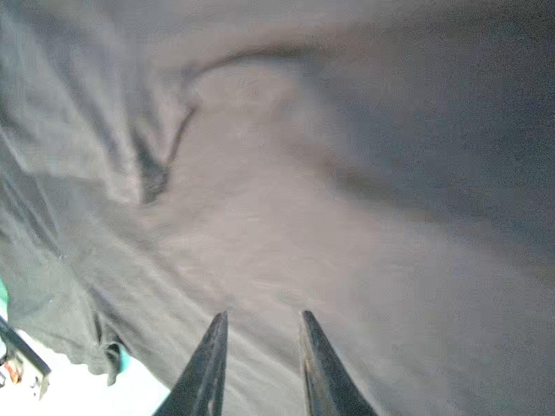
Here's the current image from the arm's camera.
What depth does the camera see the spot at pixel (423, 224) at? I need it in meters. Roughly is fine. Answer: 0.13 meters
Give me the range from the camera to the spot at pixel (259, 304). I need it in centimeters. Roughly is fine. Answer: 18 centimeters
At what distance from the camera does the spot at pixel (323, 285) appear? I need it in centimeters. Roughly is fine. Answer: 16 centimeters
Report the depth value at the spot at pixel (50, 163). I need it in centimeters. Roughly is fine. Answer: 20 centimeters
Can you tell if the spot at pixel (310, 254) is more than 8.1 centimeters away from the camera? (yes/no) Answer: yes
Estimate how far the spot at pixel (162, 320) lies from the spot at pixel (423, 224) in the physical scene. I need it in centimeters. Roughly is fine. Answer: 22 centimeters
